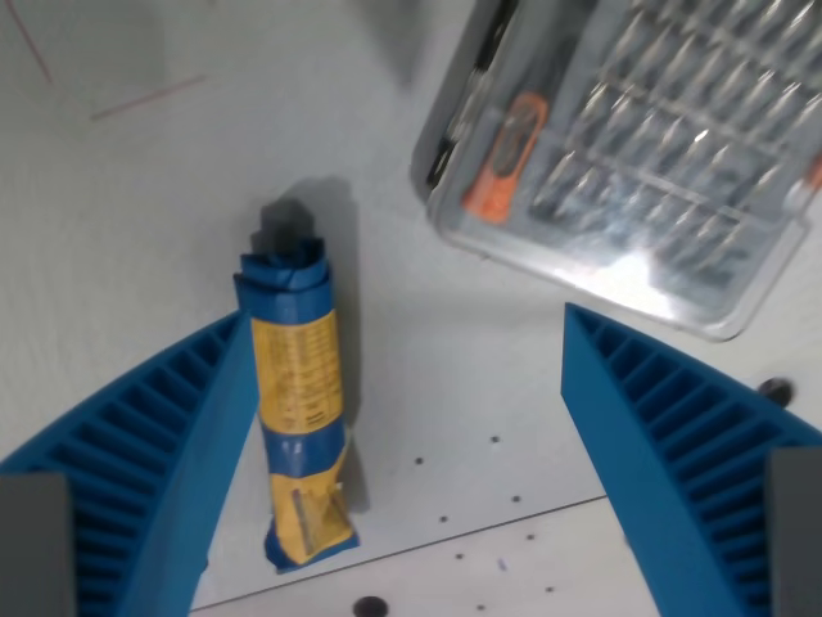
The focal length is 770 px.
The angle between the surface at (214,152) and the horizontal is 0 deg.
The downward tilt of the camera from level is 64 deg.
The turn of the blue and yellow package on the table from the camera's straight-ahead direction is 0 deg.
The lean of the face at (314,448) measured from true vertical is 67 deg.
